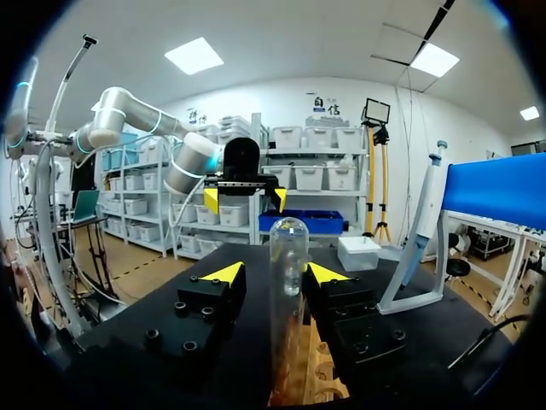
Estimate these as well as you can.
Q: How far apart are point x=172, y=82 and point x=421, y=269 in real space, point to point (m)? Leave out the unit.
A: 3.35
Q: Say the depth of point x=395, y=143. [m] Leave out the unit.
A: 2.02
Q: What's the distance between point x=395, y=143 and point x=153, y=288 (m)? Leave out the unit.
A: 3.40
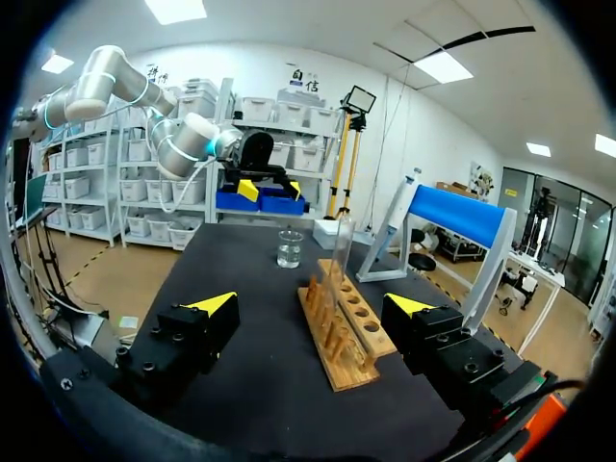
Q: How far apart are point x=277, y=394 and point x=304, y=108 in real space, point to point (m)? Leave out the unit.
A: 2.03
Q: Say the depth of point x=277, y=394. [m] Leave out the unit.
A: 0.19
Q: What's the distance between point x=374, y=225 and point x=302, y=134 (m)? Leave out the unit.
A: 1.68
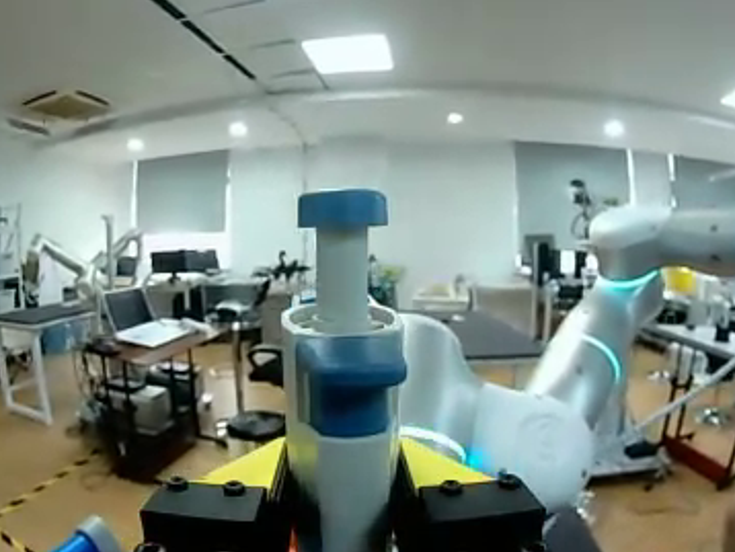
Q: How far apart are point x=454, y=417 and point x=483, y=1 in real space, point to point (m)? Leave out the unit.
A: 2.54
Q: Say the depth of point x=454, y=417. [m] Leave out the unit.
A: 0.32
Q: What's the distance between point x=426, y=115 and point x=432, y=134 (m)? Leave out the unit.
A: 0.76
